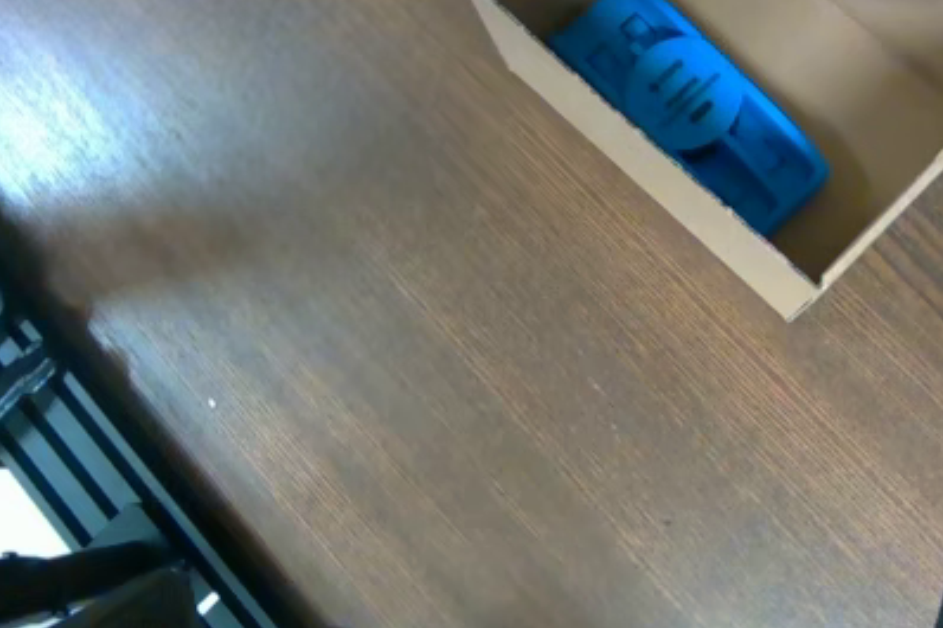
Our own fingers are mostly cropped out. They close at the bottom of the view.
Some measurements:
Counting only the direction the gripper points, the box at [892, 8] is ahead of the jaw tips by 30.5 centimeters.
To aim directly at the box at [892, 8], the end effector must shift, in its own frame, up.
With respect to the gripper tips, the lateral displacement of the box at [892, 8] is 14.3 centimeters right.
